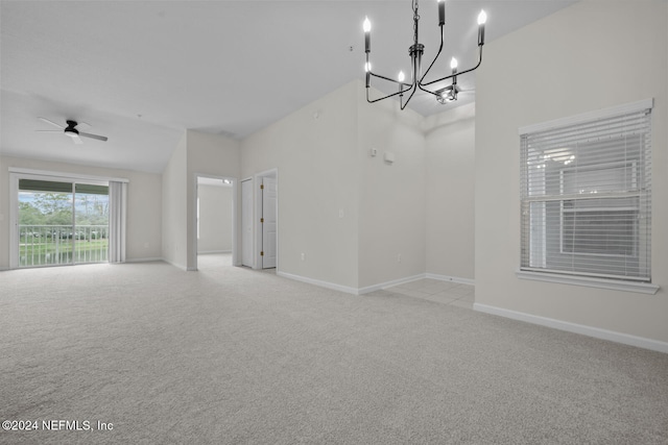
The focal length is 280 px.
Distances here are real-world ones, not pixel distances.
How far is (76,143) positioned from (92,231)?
8.49 ft

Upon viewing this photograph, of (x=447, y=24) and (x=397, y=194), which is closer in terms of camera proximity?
(x=447, y=24)

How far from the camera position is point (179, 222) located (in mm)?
6066

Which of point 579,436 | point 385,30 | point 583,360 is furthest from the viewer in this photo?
point 385,30

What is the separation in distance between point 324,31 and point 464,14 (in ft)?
4.39

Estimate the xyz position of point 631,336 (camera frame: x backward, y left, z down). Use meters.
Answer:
(-2.20, -2.36, 0.90)

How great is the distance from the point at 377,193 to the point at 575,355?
8.97ft

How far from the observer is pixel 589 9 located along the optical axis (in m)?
2.42

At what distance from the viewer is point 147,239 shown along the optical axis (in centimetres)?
754

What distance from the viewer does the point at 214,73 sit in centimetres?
360

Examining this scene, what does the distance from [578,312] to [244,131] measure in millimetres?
5928

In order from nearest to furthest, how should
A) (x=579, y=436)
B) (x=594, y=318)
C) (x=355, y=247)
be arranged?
(x=579, y=436), (x=594, y=318), (x=355, y=247)

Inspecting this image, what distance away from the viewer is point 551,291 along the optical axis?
2.59 m

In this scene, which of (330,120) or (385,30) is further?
(330,120)

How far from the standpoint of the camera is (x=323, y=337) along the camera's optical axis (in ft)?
7.79

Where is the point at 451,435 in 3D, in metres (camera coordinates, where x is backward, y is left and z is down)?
(-1.27, -0.54, 0.97)

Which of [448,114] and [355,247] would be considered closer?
[355,247]

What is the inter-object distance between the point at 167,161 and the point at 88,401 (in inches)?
268

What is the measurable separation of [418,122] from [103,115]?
216 inches

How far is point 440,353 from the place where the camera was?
2059mm

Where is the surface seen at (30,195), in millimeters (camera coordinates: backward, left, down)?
(-6195, 6773, -606)

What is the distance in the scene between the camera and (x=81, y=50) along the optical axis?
3066 mm

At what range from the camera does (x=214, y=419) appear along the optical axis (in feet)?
4.47
